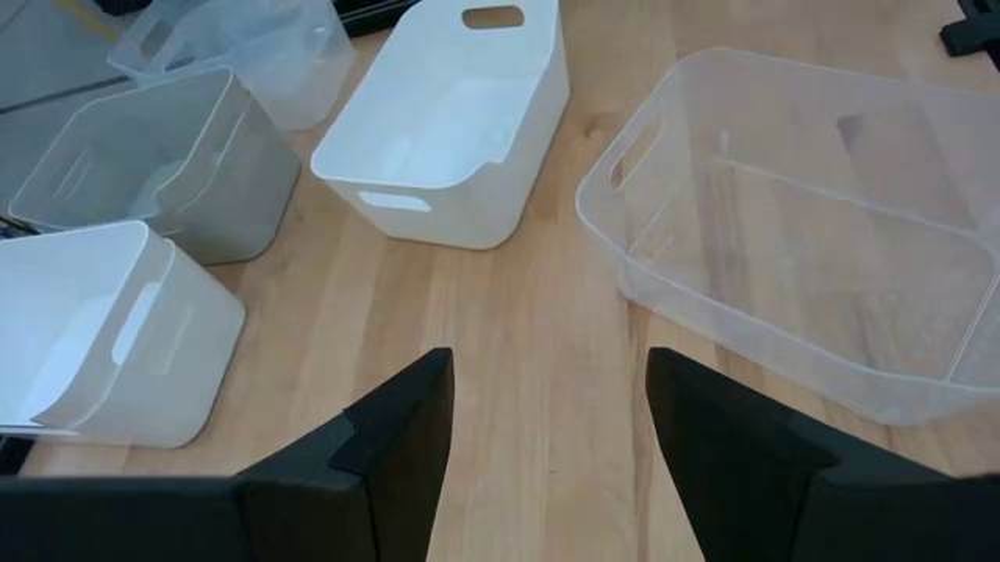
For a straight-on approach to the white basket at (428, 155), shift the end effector eight centimetres to the left and one centimetre up.
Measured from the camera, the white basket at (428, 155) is forty-four centimetres away.
